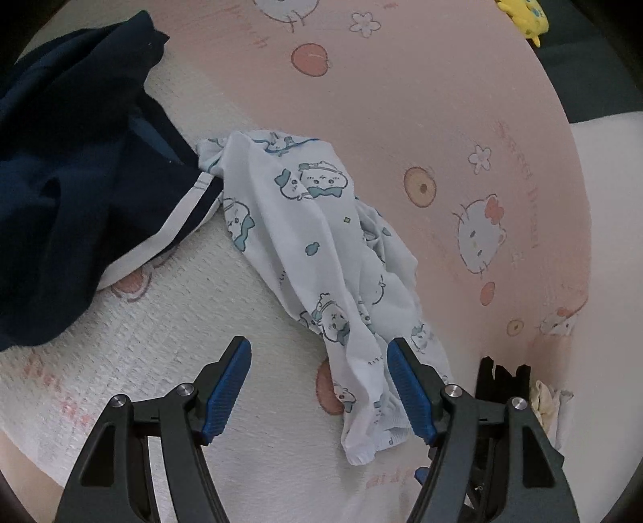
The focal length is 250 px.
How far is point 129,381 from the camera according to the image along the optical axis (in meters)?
0.118

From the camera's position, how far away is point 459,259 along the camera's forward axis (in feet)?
1.328

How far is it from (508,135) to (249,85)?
430mm

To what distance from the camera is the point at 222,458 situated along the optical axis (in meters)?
0.138

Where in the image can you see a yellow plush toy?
(522, 15)

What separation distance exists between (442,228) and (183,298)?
38.3 cm

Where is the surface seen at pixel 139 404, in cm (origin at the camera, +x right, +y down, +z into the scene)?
(-6.4, 4.7, 6.1)

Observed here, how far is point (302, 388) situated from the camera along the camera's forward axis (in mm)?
200

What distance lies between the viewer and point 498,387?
1.384 feet

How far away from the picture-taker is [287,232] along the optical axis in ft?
0.568

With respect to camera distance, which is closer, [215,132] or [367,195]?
[215,132]

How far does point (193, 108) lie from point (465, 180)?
413mm

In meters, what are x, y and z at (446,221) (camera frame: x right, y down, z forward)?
(0.213, -0.086, 0.373)

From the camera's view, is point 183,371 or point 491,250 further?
point 491,250

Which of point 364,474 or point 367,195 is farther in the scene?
point 367,195

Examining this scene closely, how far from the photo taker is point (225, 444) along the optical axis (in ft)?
0.473

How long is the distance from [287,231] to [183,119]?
15.4cm

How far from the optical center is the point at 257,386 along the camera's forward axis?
0.579ft
